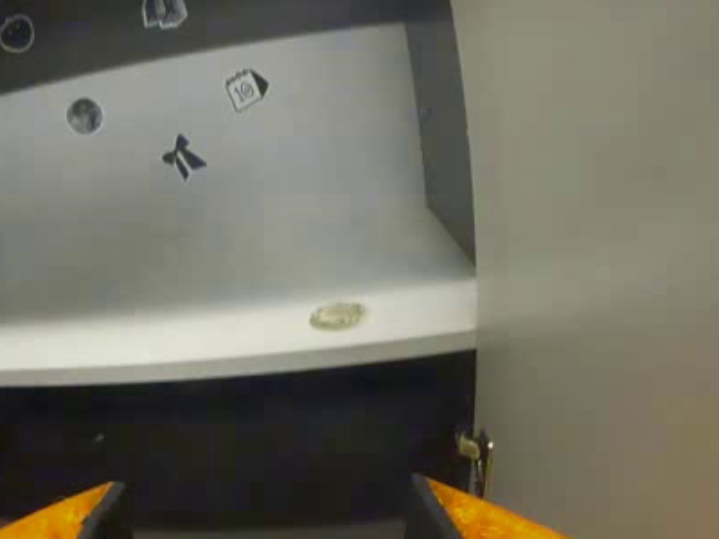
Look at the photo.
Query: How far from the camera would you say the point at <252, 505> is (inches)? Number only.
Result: 16.8
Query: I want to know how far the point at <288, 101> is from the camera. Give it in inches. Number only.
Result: 21.1
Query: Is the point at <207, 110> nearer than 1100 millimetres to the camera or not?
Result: Yep
